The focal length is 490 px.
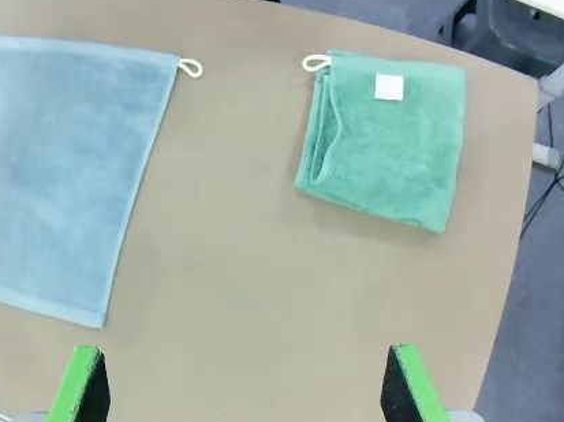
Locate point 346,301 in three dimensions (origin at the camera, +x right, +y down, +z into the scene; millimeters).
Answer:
(72, 98, 536)

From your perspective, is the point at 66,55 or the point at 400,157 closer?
the point at 400,157

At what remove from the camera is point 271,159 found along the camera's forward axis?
0.560 metres

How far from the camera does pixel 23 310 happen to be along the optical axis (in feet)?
1.780

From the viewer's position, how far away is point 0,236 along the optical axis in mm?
555

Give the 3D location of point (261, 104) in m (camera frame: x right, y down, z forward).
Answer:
(-0.023, -0.124, 0.570)

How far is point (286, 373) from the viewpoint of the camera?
52.7 centimetres

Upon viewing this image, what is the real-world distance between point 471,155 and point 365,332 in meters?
0.241

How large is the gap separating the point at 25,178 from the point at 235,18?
0.333m

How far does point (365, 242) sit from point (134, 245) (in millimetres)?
262

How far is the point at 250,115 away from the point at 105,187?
19.1cm

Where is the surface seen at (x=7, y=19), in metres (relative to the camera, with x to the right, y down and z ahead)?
(-0.387, -0.283, 0.600)

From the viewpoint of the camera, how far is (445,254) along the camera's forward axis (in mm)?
540

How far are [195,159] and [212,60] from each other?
0.125m

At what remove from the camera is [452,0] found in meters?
1.537

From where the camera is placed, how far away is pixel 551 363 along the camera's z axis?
4.509 ft

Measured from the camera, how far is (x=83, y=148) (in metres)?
0.567

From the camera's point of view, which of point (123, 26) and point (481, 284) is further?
point (123, 26)

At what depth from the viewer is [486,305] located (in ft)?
1.742

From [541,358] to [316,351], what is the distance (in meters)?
1.201

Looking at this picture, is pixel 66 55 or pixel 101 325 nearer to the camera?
pixel 101 325
